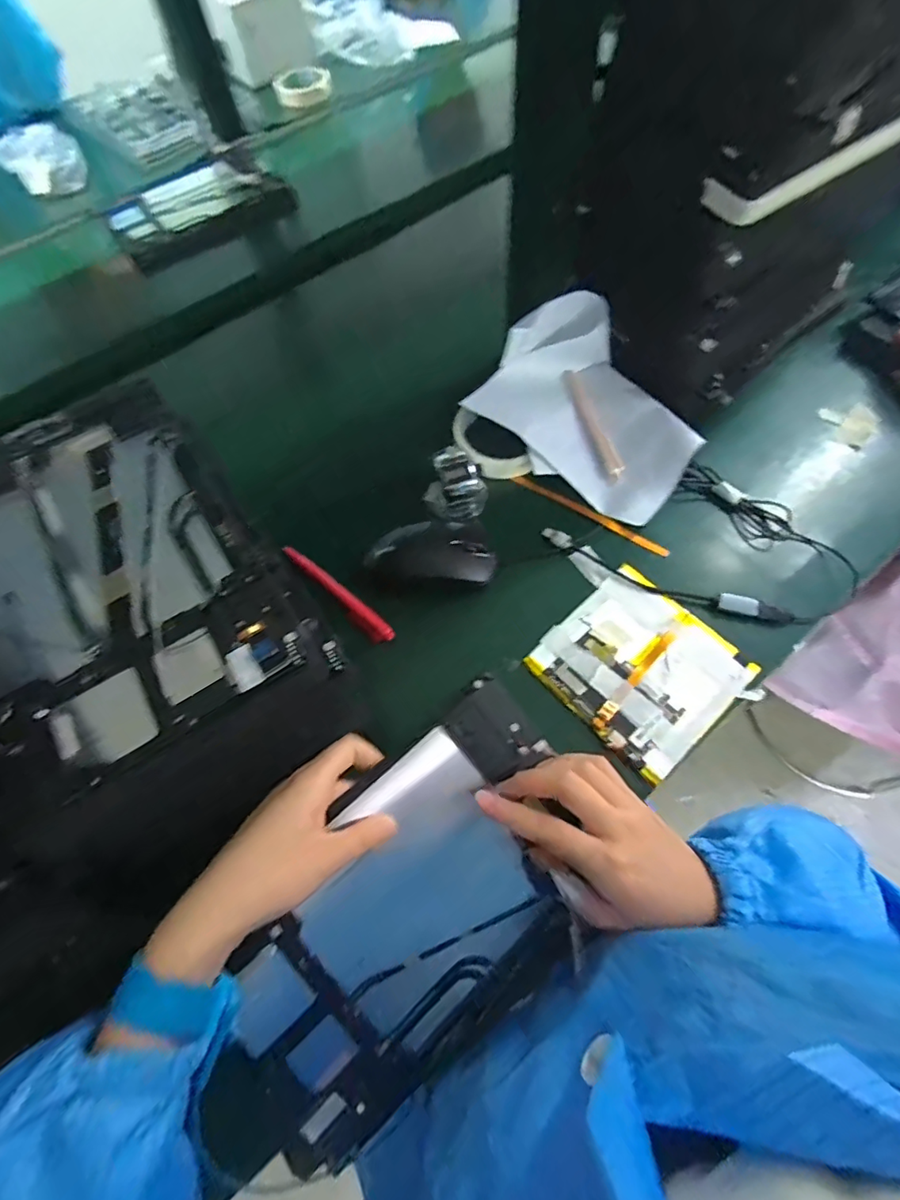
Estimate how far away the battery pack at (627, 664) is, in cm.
40.9
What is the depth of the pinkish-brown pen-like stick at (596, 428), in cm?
51.9
